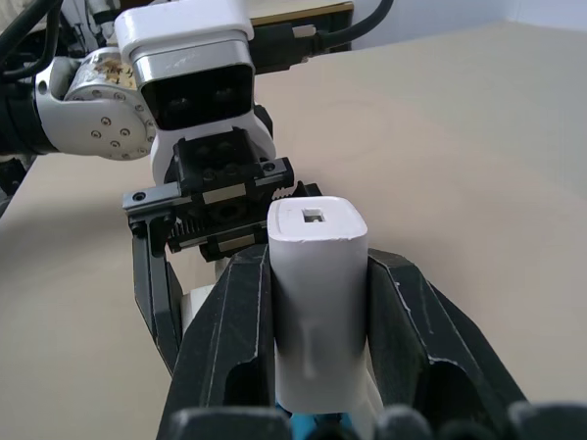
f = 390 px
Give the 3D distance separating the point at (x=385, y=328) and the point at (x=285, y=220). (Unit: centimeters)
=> 3.2cm
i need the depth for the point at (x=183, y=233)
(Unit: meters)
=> 0.168m
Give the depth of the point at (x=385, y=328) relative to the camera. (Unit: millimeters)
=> 75mm
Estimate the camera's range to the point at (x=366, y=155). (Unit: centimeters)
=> 32.8cm
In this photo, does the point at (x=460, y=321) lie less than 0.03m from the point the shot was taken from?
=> no
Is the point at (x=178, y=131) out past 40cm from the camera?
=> no
